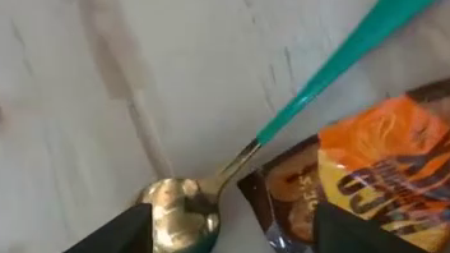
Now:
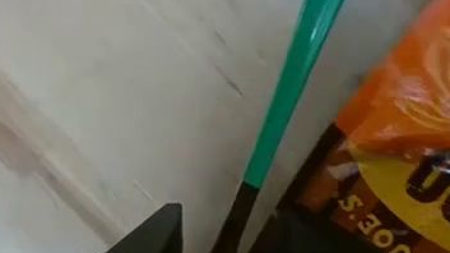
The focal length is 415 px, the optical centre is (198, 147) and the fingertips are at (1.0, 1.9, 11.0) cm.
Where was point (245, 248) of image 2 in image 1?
[237, 178]
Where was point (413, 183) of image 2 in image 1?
[342, 182]
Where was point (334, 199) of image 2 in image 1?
[297, 175]
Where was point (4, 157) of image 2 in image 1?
[106, 81]
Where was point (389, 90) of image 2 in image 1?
[349, 131]
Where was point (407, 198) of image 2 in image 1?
[335, 189]
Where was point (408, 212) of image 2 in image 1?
[333, 195]
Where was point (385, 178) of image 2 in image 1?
[329, 173]
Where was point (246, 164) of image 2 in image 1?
[257, 131]
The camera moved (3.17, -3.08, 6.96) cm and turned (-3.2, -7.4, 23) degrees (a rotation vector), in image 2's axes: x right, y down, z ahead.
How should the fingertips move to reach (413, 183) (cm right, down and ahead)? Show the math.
In image 1: (342, 182)
Lens distortion: small
With the camera's turn undone = (342, 182) rotated by (3.2, 7.4, -23) degrees = (402, 87)
Shift in y = 87 - 183 = -96 px
Pixels from centre = 87 - 147 = -60 px
Depth = (focal length × move down - pixels from centre × move ahead) / shift = (415 × (-3.08) - (-60) × 6.96) / (-96) = (-1278.2 - (-417.6)) / (-96) = -860.6 / (-96) = 9.0 cm
Right of the camera = (x - centre x) × depth / focal length = (413 - 198) × 9.0 / 415 = 4.7 cm
Down from the camera = (y - centre y) × depth / focal length = (183 - 147) × 9.0 / 415 = 0.8 cm
Offset = (right, down, depth) - fingertips = (4.7, 0.8, 9.0) - (1.0, 1.9, 11.0) = (3.7, -1.1, -2.0) cm
Between the fingers? maybe
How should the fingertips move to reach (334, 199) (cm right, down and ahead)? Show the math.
In image 1: (297, 175)
Lens distortion: small
With the camera's turn undone = (297, 175) rotated by (3.2, 7.4, -23) degrees = (353, 100)
Shift in y = 100 - 199 = -99 px
Pixels from centre = 100 - 147 = -47 px
Depth = (focal length × move down - pixels from centre × move ahead) / shift = (415 × (-3.08) - (-47) × 6.96) / (-99) = (-1278.2 - (-327.12)) / (-99) = -951.08 / (-99) = 9.6 cm
Right of the camera = (x - centre x) × depth / focal length = (334 - 198) × 9.6 / 415 = 3.1 cm
Down from the camera = (y - centre y) × depth / focal length = (199 - 147) × 9.6 / 415 = 1.2 cm
Offset = (right, down, depth) - fingertips = (3.1, 1.2, 9.6) - (1.0, 1.9, 11.0) = (2.1, -0.7, -1.4) cm
Between the fingers? maybe
